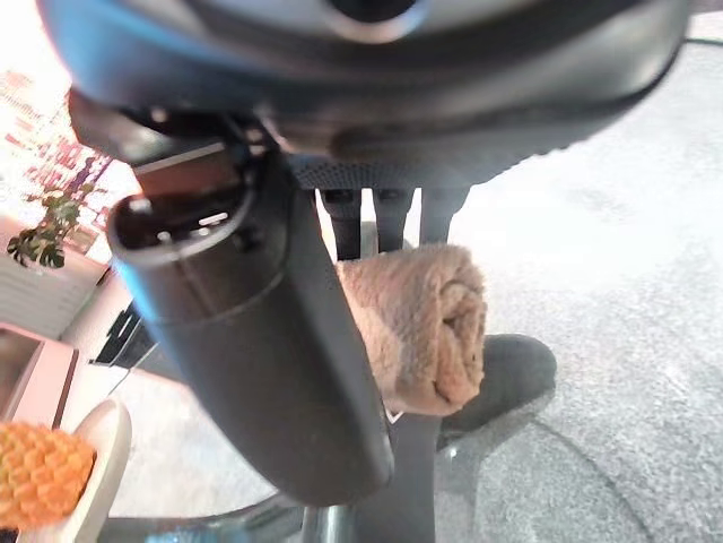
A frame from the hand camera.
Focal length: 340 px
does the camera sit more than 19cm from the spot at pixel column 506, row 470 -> yes
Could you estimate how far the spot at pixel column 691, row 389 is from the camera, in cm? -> 36.1cm
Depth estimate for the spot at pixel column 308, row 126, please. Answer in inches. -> 2.1in
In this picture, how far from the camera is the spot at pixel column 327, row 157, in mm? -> 62mm
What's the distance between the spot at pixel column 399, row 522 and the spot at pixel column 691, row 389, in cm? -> 39.0cm
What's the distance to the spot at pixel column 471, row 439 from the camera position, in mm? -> 479mm
